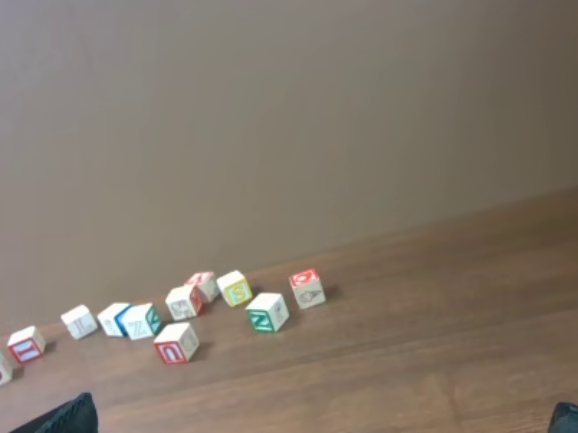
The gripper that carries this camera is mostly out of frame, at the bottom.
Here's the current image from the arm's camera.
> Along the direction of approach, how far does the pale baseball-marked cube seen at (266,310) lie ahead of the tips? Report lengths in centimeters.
33.5 centimeters
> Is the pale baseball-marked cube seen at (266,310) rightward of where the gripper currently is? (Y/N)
N
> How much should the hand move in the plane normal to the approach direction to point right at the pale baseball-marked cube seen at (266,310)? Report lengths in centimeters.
left 5.8 centimeters, down 17.8 centimeters
